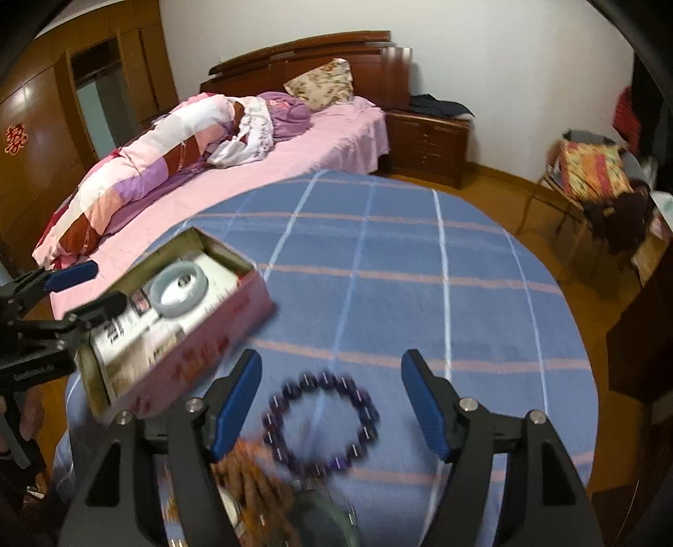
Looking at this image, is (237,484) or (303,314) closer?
(237,484)

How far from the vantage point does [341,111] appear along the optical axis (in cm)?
129.0

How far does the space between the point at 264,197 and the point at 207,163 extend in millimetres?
810

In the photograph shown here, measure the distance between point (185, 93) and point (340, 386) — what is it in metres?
3.504

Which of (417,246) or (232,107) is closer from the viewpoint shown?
(417,246)

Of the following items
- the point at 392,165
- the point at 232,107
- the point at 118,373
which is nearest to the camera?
the point at 118,373

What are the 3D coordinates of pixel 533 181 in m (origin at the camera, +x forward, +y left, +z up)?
(1.413, -1.618, 0.839)

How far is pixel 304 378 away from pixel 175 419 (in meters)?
0.131

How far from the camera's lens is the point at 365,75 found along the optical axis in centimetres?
127.6

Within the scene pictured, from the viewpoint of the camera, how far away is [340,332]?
217 mm

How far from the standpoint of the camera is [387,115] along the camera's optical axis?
1.330 meters

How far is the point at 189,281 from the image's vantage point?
27.6cm

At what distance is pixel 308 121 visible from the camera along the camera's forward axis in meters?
1.131

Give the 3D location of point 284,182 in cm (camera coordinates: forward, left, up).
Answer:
(39.0, 7.0, 17.1)

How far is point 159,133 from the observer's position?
2.333 ft

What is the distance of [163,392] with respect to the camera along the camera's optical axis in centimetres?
16.7

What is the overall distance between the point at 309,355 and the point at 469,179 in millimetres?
1910
